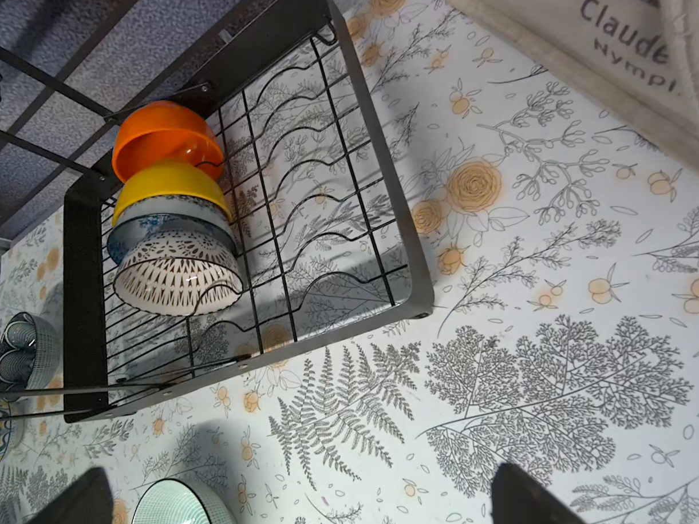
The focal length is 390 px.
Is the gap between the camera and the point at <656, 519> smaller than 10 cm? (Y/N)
N
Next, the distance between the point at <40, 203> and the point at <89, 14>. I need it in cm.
The direct distance between the point at <40, 203> and the point at <89, 14> works out to 38.9 cm.
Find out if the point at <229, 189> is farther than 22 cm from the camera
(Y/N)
Y
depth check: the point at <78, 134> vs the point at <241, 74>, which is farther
Depth comparison of the point at <78, 134> and the point at <241, 74>: the farther is the point at <78, 134>.
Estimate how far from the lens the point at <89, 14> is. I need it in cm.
Seen from the camera, the point at <89, 14> lies at a depth of 40.2 cm.
